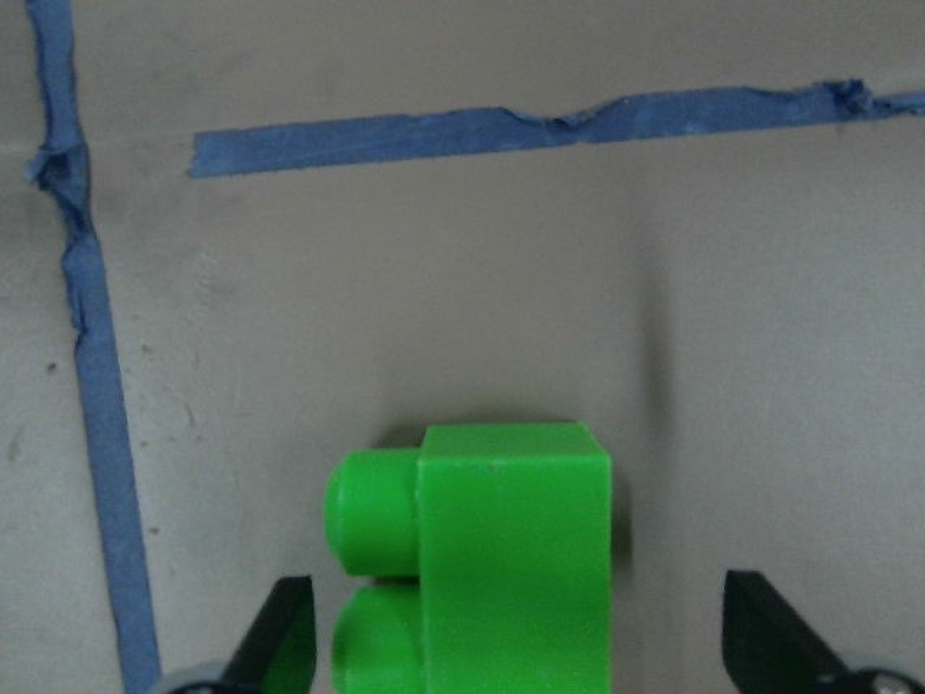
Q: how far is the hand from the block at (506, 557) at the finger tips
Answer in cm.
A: It's 3.3cm.
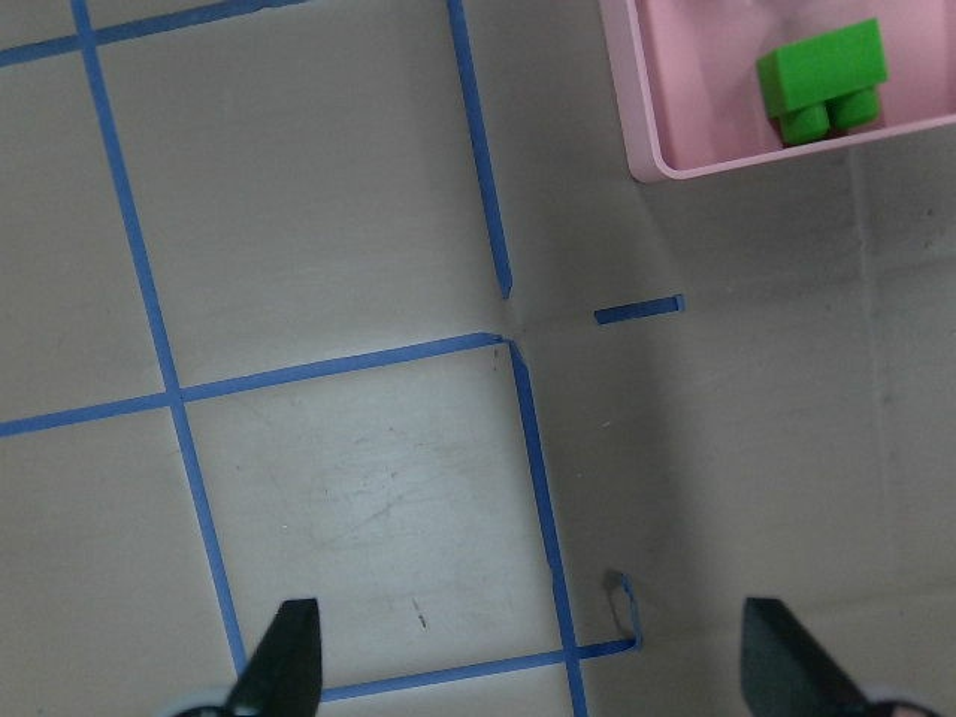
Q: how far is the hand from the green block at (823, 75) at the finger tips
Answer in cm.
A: It's 39.5cm.
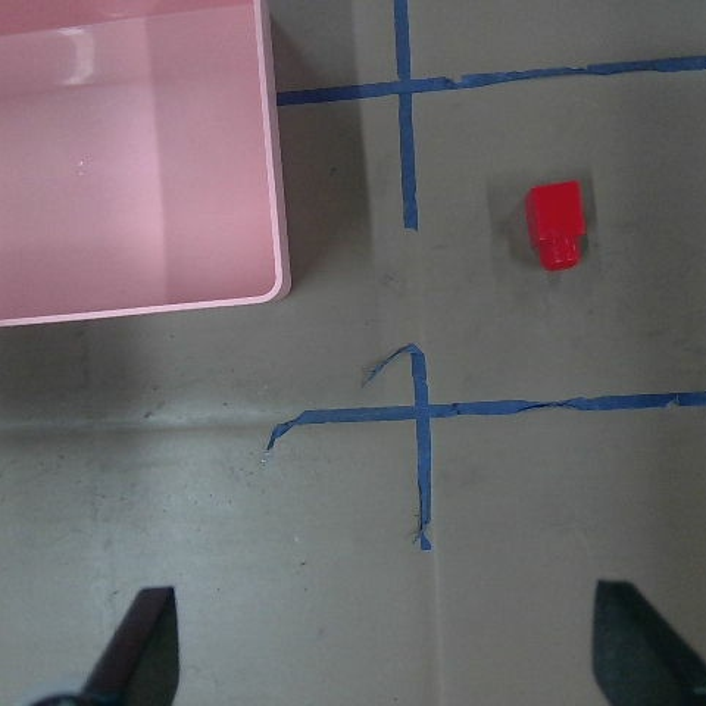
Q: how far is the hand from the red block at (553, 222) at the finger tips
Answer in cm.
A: It's 36.1cm.
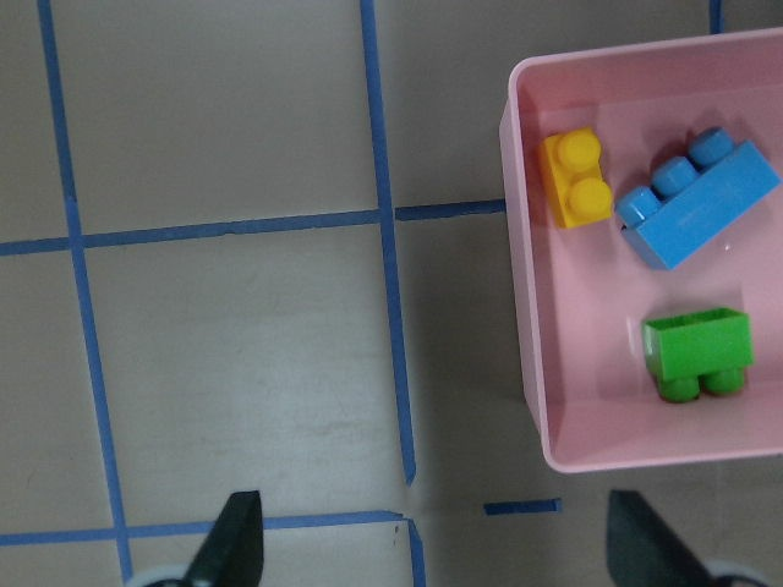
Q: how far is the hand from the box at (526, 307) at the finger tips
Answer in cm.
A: It's 21.6cm.
